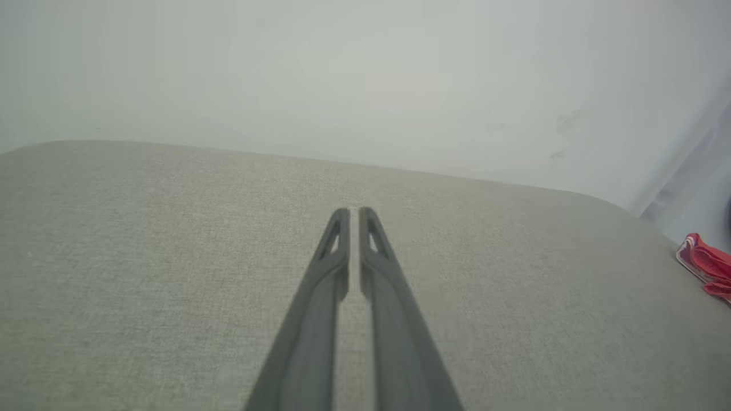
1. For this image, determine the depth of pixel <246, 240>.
The camera is 26.2 cm from pixel <246, 240>.
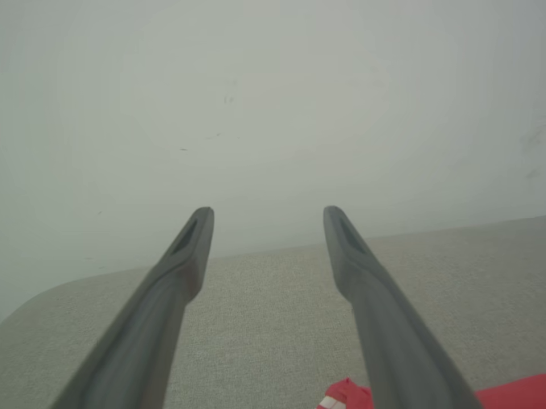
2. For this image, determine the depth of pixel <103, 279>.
The camera is 46.8 cm from pixel <103, 279>.
